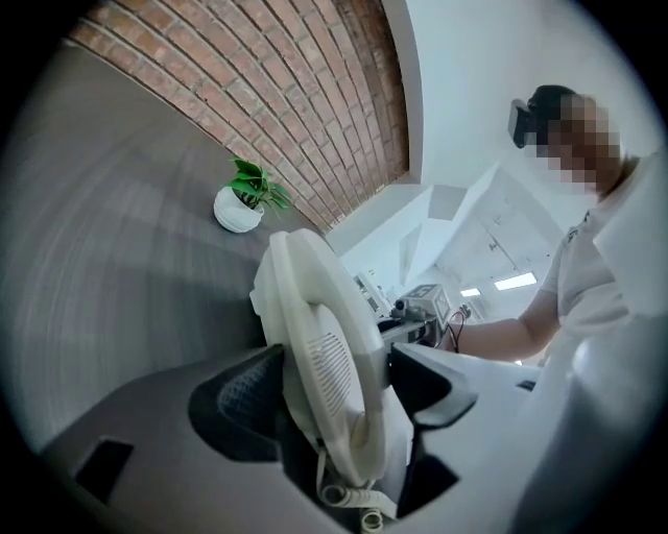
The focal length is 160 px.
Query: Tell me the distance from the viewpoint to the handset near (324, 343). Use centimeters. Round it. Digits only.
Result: 11
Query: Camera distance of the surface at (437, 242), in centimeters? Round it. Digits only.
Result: 229
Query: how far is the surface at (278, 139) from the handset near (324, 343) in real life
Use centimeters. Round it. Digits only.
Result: 61
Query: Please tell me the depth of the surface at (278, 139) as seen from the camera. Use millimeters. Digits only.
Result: 423
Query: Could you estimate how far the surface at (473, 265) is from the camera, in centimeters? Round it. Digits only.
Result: 339
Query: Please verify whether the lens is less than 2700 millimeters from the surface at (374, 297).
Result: yes
